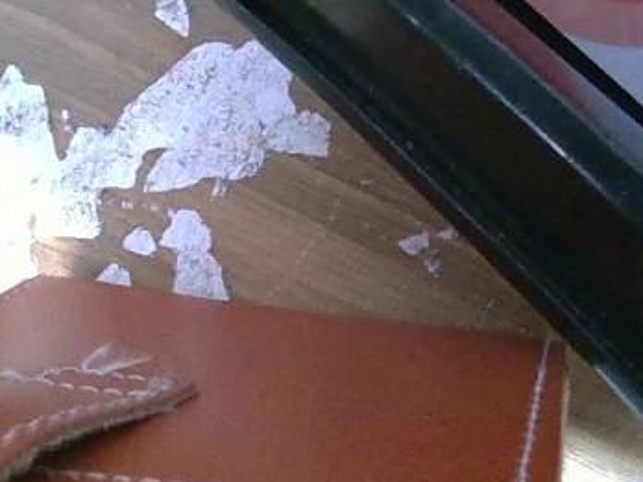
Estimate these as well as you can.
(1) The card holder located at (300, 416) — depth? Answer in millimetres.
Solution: 85 mm.
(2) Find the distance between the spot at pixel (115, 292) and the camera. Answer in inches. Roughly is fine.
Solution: 6 in.
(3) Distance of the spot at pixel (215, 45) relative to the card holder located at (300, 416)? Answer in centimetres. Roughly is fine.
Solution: 8 cm.
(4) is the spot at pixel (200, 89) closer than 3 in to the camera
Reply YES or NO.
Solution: NO.
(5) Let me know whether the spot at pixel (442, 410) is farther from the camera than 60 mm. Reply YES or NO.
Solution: YES.
